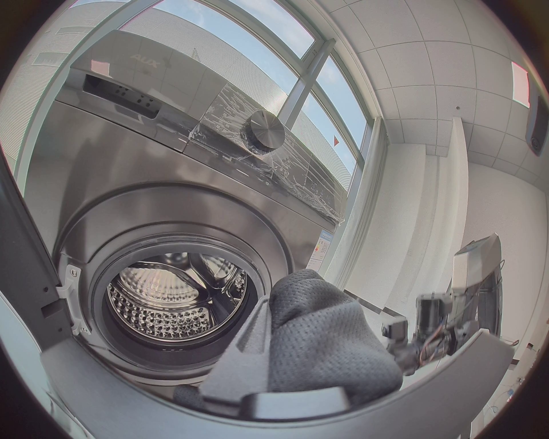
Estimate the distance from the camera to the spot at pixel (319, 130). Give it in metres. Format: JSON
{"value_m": 1.31}
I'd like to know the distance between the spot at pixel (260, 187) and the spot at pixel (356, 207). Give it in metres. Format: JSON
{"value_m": 1.89}
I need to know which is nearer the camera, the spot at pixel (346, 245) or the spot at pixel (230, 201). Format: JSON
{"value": "spot at pixel (230, 201)"}
